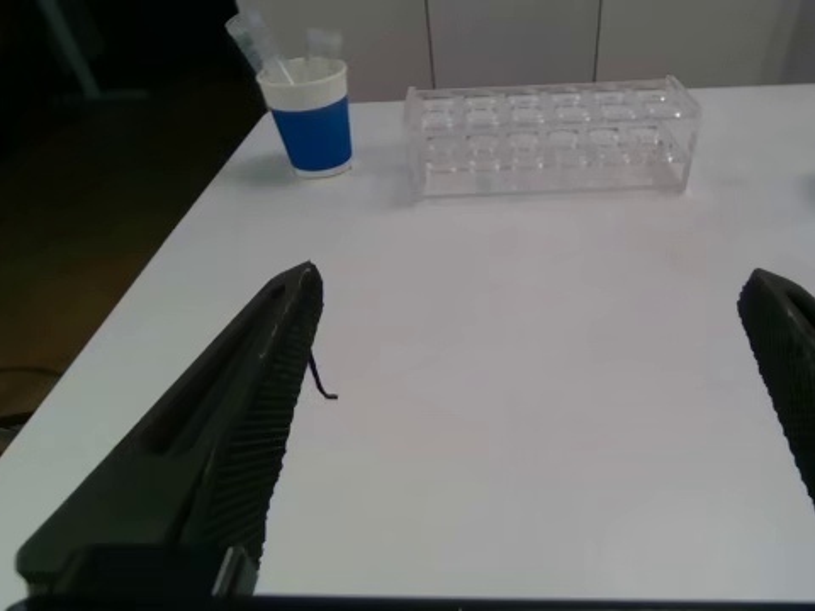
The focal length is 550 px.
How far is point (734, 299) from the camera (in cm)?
36.4
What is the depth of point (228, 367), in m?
0.087
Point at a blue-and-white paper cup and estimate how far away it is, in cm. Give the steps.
Location: (309, 104)
Edge pixels: (303, 82), (319, 177)
Size in pixels = √((319 - 303)² + (177 - 82)²) = 96 px
Physical size ≈ 8.7 cm
Distance = focal length × physical size / size in pixels = 550 × 8.7 / 96 = 49.8 cm
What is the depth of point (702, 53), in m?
1.135
